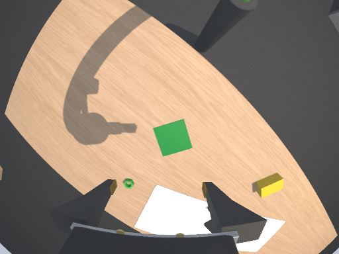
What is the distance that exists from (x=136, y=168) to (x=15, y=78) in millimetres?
1403

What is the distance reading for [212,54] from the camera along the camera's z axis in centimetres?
93.7

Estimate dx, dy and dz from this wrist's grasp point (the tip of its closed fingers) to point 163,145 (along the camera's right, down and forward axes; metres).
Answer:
(-0.006, -0.006, 0.280)

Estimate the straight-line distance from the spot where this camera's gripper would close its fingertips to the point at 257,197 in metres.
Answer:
0.481

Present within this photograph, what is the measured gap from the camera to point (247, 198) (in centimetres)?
47.6

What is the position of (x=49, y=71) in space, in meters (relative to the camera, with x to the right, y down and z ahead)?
(-0.345, -0.159, 0.385)

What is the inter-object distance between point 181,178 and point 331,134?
1574 millimetres

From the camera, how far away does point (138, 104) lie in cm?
40.8

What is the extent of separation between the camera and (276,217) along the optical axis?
505 millimetres

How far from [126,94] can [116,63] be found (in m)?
0.085

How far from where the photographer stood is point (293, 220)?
1.697 feet

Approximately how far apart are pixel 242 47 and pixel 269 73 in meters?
0.254

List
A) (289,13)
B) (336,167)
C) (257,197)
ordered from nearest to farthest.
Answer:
(257,197), (289,13), (336,167)

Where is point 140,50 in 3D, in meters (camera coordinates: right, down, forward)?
(-0.071, -0.185, 0.377)

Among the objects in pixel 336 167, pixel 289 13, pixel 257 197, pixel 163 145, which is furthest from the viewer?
pixel 336 167

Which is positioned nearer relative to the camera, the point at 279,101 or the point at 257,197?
the point at 257,197

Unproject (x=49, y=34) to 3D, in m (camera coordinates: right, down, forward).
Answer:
(-0.354, -0.272, 0.358)

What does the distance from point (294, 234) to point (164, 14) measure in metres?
1.408

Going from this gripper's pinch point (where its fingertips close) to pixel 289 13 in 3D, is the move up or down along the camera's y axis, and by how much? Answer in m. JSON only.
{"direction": "up", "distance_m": 0.897}

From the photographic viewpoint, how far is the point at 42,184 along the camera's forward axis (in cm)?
118.9

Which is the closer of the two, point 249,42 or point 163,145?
point 163,145

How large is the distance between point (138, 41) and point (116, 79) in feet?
0.354

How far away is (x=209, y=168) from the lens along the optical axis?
17.67 inches

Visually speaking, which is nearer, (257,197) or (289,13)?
(257,197)

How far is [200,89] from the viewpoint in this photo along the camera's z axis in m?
0.399

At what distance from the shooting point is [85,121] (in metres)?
0.420
